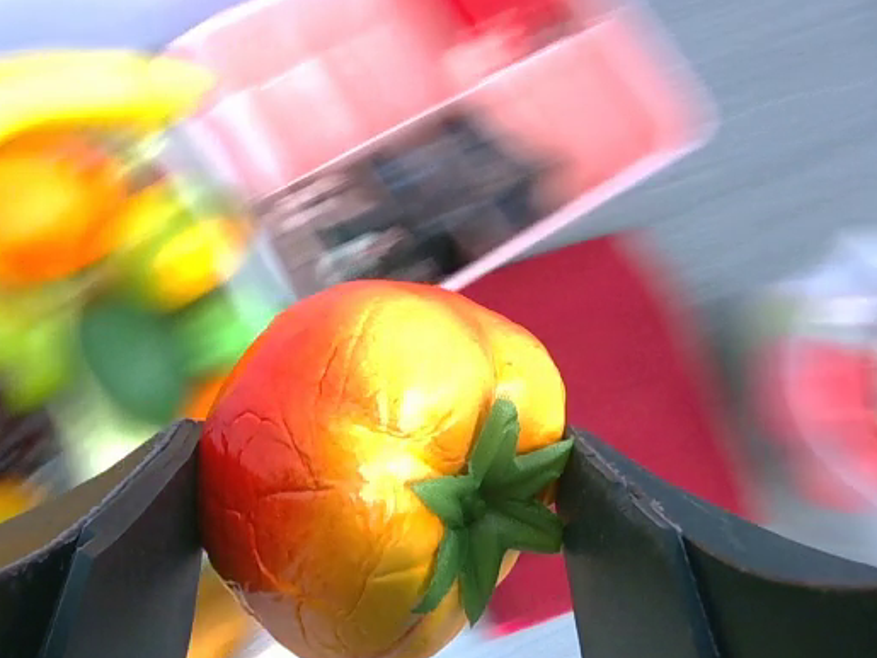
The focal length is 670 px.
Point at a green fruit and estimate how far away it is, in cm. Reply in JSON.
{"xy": [130, 350], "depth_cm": 34.7}
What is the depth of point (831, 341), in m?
0.57
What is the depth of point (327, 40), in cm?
52.0
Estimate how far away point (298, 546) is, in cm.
11.1
